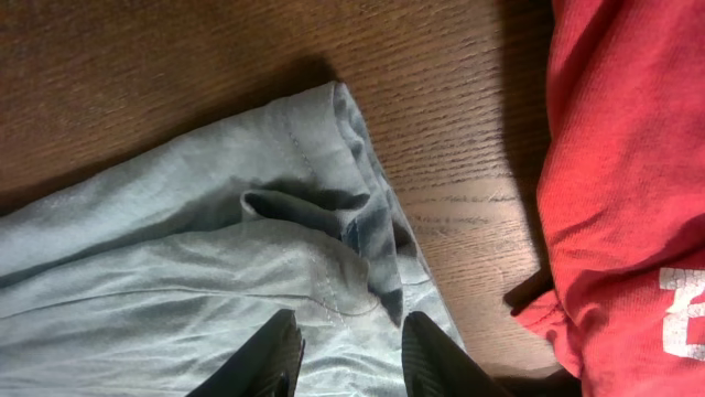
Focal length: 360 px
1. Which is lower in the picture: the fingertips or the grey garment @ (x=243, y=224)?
The fingertips.
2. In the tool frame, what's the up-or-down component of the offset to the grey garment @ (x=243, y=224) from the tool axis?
Up by 0.008 m.
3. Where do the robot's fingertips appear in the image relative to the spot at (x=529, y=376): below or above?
Above.
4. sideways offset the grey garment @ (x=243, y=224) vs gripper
Left by 0.039 m.
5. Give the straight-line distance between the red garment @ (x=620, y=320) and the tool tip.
0.107 m.
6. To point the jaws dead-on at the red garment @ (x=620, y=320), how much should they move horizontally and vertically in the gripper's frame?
Right by 0.100 m, down by 0.024 m.
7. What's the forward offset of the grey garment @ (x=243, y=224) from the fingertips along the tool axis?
0.043 m.
